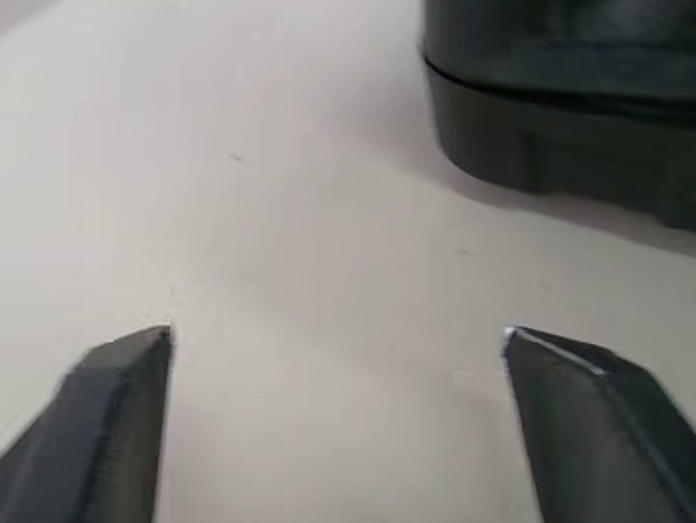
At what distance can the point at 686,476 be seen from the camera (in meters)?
0.07

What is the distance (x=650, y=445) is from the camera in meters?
0.07

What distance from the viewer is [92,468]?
0.201 ft

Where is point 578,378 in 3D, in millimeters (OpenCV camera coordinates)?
(26, 13, 82)

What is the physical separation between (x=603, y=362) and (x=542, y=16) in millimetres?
96

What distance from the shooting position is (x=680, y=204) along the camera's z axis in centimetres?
14.9

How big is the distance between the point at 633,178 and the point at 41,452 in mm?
129

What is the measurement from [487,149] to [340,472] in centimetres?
9.0

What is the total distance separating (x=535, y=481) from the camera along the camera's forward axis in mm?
89

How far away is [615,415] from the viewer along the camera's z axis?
0.07 meters

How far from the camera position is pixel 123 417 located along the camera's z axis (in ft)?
0.23

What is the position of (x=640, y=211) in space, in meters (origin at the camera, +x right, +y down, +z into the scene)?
(0.062, -0.010, 0.157)

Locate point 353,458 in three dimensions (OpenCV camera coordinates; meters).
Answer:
(0.001, 0.030, 0.106)

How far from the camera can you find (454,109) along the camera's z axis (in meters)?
0.17

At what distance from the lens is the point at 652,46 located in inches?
5.72
